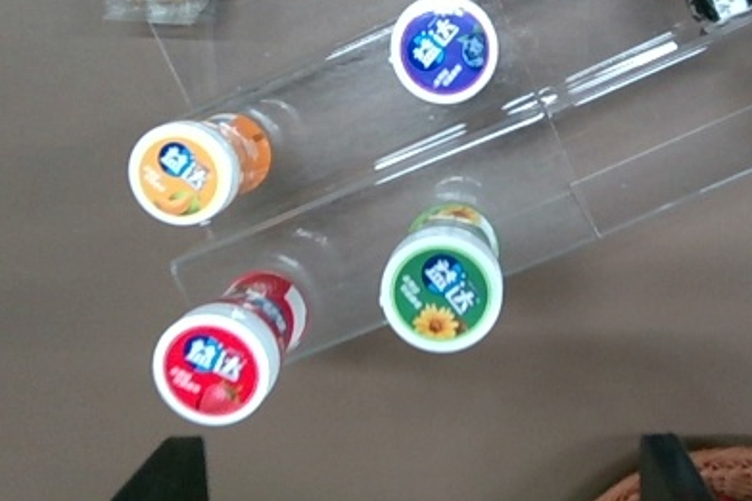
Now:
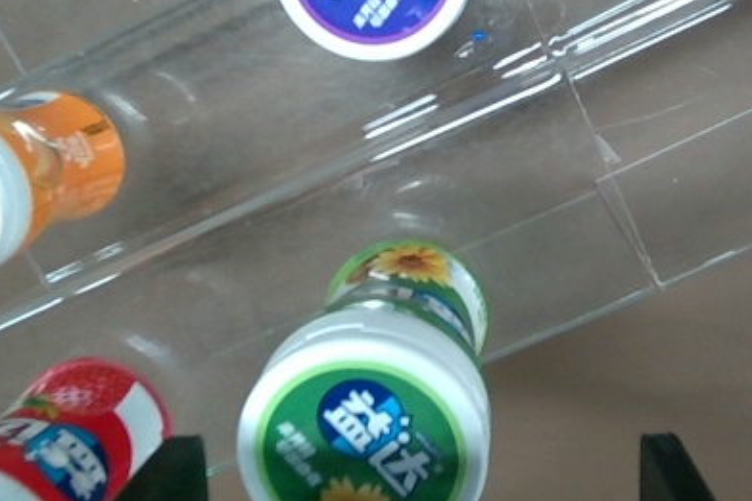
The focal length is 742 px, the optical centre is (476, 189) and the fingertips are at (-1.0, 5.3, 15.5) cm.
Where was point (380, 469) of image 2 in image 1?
[450, 300]
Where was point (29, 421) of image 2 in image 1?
[248, 293]
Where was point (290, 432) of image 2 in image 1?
[408, 280]
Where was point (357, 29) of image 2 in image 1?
[435, 87]
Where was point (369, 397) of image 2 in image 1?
[447, 263]
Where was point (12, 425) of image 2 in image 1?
[240, 294]
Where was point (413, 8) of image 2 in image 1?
[465, 76]
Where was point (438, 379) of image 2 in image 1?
[479, 255]
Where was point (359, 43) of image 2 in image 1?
[436, 94]
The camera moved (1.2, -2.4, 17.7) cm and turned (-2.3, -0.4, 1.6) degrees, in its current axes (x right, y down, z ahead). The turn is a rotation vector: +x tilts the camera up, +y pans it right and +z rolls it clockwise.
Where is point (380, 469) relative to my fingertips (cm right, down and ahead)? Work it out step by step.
In image 1: (450, 300)
Lens distortion: small
With the camera's turn undone = (450, 300) rotated by (2.3, 0.4, -1.6) degrees = (458, 270)
Shift in y = 270 - 469 = -199 px
Pixels from centre = 270 - 189 = 81 px
Depth = (focal length × move down - pixels from centre × move ahead) / shift = (742 × (-2.4) - 81 × 17.7) / (-199) = (-1780.8 - 1433.7) / (-199) = -3214.5 / (-199) = 16.2 cm
Right of the camera = (x - centre x) × depth / focal length = (380 - 476) × 16.2 / 742 = -2.1 cm
Down from the camera = (y - centre y) × depth / focal length = (469 - 189) × 16.2 / 742 = 6.1 cm
From the fingertips = (right, down, depth) - fingertips = (-2.1, 6.1, 16.2) - (-1.0, 5.3, 15.5) = (-1.1, 0.8, 0.7) cm
Between the fingers? yes
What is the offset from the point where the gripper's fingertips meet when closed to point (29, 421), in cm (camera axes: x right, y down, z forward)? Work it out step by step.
In image 1: (248, 293)
Lens distortion: small
With the camera's turn undone = (248, 293) rotated by (2.3, 0.4, -1.6) degrees = (257, 269)
Shift in x = 257 - 29 = 228 px
Pixels from centre = 257 - 476 = -219 px
Depth = (focal length × move right - pixels from centre × move ahead) / shift = (742 × 1.2 - (-219) × 17.7) / 228 = (890.4 - (-3876.3)) / 228 = 4766.7 / 228 = 20.9 cm
Right of the camera ≈ -12.8 cm
Down from the camera ≈ 6.6 cm
From the fingertips = (right, down, depth) - fingertips = (-12.8, 6.6, 20.9) - (-1.0, 5.3, 15.5) = (-11.8, 1.3, 5.4) cm
Between the fingers? no
